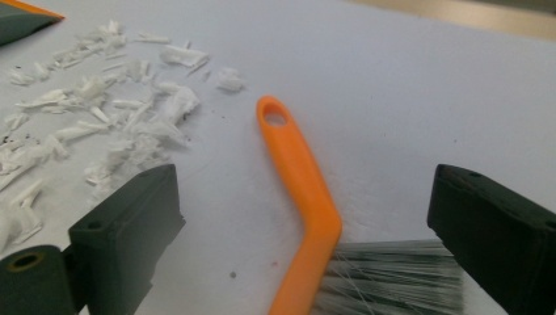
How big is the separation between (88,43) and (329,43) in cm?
23.7

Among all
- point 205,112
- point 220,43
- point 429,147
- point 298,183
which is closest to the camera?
point 298,183

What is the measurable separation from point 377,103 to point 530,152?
10.0cm

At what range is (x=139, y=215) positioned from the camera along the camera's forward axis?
0.227 ft

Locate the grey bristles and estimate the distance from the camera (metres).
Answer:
(394, 281), 0.140 metres

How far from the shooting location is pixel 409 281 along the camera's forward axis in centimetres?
13.9

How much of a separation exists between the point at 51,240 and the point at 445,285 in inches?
8.34

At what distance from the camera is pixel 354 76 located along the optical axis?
23.2cm

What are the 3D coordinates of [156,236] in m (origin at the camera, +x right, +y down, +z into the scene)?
(-0.033, 0.022, 0.078)

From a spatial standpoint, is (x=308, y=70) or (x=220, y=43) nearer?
(x=308, y=70)

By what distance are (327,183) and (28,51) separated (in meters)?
0.318

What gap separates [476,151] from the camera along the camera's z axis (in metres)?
0.184

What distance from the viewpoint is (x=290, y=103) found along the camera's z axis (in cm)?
21.7

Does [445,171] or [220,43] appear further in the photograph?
[220,43]

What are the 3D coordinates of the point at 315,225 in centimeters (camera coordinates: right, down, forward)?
(2.0, 3.6, 15.2)

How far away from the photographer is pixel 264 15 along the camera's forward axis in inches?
11.63

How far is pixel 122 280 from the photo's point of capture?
0.062m

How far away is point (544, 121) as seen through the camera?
195 mm

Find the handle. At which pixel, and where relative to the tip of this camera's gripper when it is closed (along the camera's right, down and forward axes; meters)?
(302, 183), offset (0.005, 0.009, 0.053)
